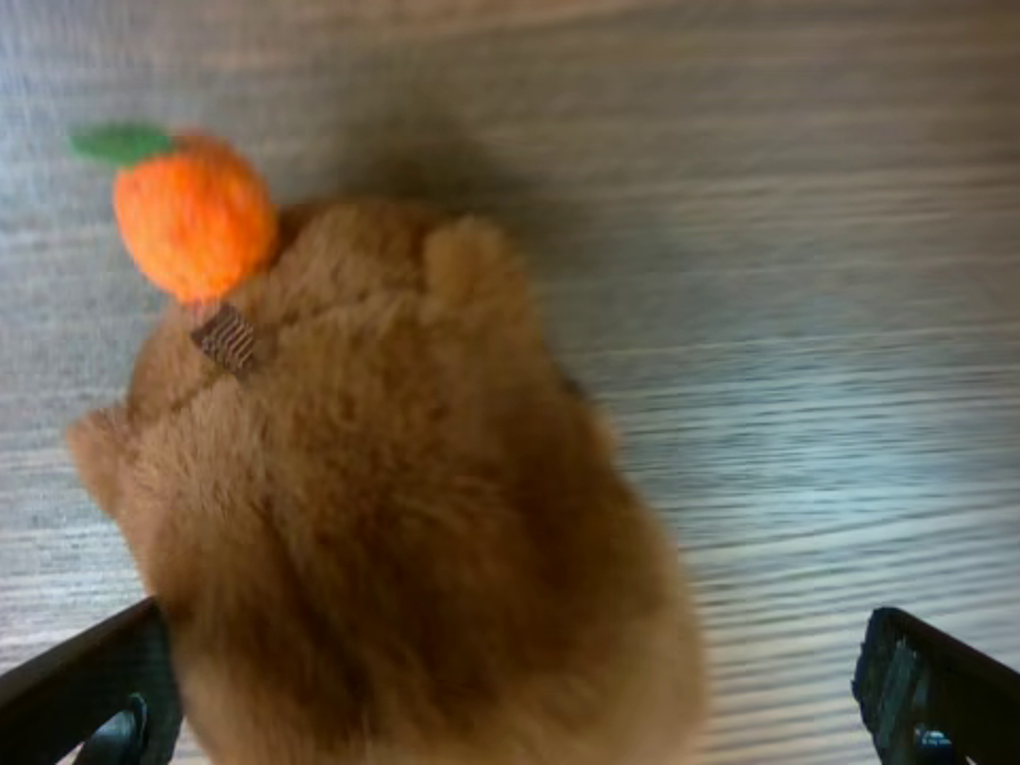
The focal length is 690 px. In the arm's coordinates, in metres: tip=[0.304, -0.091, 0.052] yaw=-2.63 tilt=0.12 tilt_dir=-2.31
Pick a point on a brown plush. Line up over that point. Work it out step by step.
Brown plush: at (398, 542)
Where the gripper would land: (534, 633)
Gap right in the picture ≈ -0.017 m
Gap up in the picture ≈ 0.017 m
Picture right, in the arm's axes = (cos(yaw), sin(yaw)) = (cos(-2.63), sin(-2.63)) = (-0.872, -0.490)
Picture up, in the arm's axes = (-sin(yaw), cos(yaw)) = (0.490, -0.872)
Move = gap right · picture right + gap up · picture up = -0.017 · (-0.872, -0.490) + 0.017 · (0.490, -0.872) = (0.023, -0.006) m
New position = tip + move = (0.304, -0.091) + (0.023, -0.006) = (0.327, -0.097) m
Distance to move = √(0.023² + (-0.006)²) = 0.024 m
Lined up before the move (within 0.02 m)? 0.024 ≥ 0.02, so no
